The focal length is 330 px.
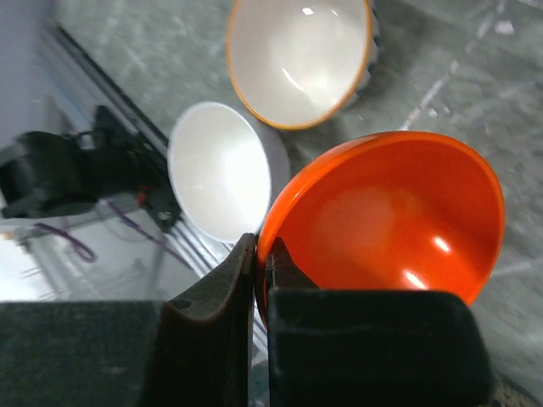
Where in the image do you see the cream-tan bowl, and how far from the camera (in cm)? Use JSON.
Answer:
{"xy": [297, 54], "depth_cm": 26.5}

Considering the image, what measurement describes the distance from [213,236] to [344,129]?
14.5 cm

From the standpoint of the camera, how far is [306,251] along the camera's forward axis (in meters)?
0.167

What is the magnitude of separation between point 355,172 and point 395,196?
0.029m

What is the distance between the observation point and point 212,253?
0.405 m

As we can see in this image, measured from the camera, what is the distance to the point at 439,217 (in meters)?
0.165

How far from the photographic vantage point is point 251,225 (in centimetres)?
28.0

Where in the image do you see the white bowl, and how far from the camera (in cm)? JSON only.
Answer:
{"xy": [217, 169], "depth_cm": 30.8}

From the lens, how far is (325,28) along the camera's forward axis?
0.247 meters

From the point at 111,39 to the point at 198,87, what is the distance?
0.555 feet

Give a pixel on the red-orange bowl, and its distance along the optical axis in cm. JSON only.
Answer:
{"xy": [386, 221], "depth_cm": 17.2}

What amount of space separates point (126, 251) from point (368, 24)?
50.0cm

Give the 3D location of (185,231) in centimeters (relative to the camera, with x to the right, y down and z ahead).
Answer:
(-11.8, 3.9, 42.6)

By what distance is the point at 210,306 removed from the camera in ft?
0.235

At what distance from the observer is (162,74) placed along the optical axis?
0.380 meters

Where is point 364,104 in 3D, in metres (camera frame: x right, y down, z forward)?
(0.066, -0.074, 0.255)

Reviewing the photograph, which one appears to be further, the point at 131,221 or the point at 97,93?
the point at 131,221

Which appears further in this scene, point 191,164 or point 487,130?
point 191,164

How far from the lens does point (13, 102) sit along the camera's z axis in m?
0.571

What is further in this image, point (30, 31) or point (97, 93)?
point (30, 31)
